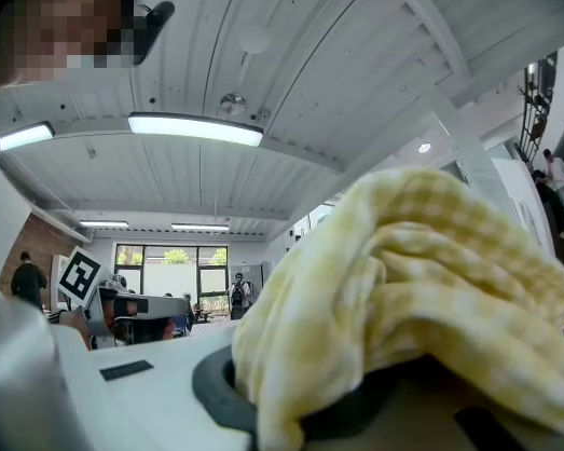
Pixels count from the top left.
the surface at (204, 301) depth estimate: 4.3m
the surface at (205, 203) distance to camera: 3.1m
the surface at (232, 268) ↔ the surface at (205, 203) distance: 2.0m
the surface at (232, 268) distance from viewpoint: 4.4m
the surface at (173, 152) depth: 1.9m
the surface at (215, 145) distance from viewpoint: 1.9m
